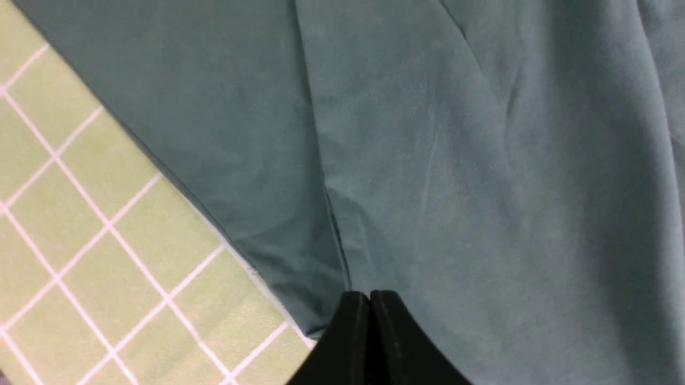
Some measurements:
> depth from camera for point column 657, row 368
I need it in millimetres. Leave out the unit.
194
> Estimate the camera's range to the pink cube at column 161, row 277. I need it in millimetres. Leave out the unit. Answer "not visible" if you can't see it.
not visible
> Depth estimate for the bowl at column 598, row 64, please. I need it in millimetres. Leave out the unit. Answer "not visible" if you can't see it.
not visible
